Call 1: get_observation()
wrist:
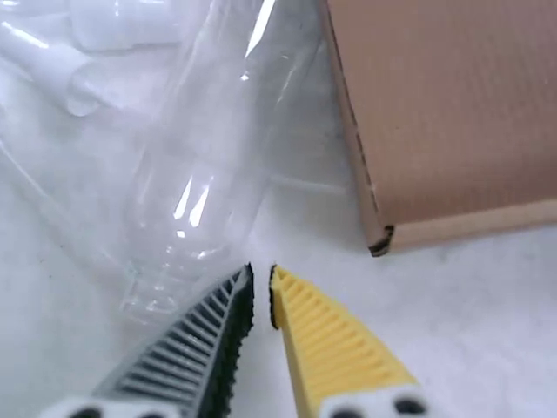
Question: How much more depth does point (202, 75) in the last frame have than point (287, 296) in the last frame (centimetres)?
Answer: 4.6 cm

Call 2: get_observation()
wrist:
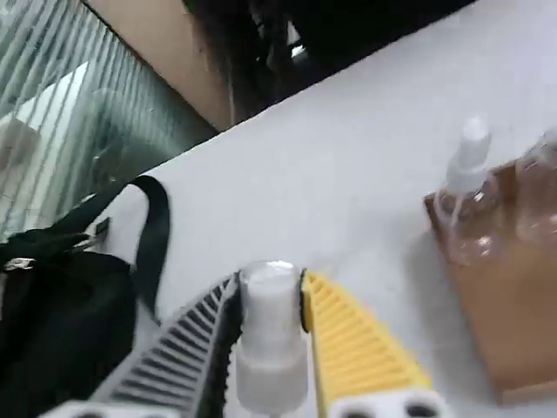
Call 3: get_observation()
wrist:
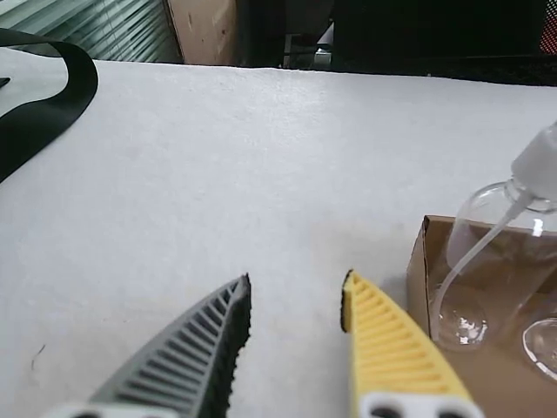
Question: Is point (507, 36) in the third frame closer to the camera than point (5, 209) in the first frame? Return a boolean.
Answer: false

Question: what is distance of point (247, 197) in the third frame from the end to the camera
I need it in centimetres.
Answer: 14.8 cm

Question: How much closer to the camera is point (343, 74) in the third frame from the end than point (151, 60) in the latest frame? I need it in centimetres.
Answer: 83.6 cm

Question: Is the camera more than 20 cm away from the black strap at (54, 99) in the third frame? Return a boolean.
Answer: true

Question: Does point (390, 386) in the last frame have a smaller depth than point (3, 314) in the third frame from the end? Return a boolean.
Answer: true

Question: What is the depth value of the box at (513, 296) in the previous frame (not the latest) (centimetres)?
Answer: 32.6 cm

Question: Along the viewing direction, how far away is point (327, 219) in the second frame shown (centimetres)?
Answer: 44.5 cm

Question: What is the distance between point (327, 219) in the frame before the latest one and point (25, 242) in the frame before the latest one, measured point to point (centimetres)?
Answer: 36.5 cm

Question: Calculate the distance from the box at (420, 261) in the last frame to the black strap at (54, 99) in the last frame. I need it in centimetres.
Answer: 39.4 cm

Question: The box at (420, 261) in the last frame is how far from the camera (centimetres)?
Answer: 22.1 cm

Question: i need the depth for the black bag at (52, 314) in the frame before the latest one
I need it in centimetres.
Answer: 43.9 cm

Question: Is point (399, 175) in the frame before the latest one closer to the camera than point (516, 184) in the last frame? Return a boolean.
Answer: false

